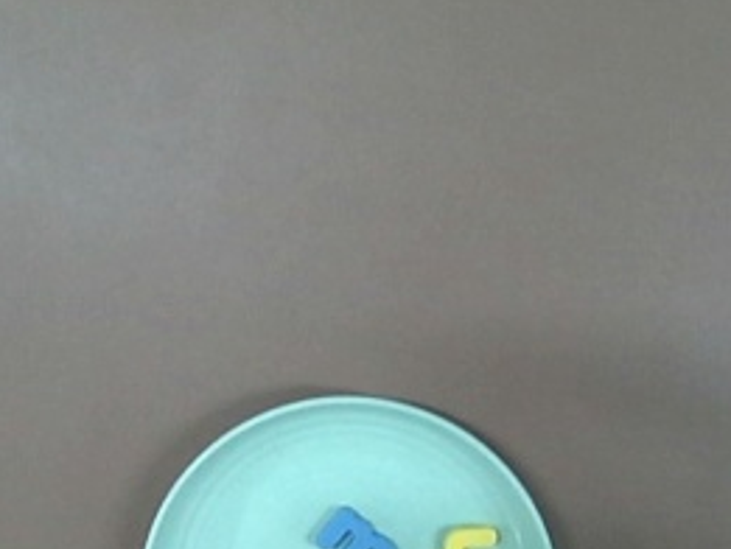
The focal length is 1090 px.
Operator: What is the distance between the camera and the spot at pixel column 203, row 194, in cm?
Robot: 52 cm.
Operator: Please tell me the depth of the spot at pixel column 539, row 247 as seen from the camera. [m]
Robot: 0.53 m.
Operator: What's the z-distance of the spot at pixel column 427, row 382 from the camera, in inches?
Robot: 21 in.
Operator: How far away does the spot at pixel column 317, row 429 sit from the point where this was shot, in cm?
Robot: 52 cm.
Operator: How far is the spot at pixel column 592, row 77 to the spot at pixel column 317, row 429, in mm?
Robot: 210 mm.
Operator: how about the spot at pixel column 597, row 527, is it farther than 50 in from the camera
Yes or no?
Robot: No.
